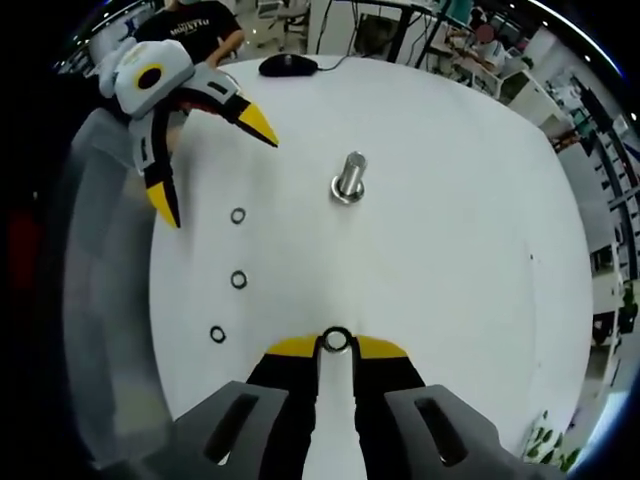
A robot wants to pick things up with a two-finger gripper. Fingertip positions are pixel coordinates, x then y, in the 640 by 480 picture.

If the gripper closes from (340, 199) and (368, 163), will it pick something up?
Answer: Yes

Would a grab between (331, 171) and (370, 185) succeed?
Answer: Yes

